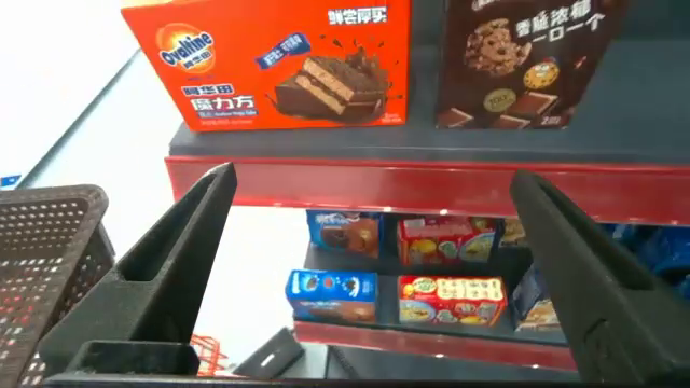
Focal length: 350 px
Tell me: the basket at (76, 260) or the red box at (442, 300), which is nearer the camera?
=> The basket
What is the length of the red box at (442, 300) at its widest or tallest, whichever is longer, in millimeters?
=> 139 mm
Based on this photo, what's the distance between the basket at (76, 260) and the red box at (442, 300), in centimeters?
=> 40.9 cm
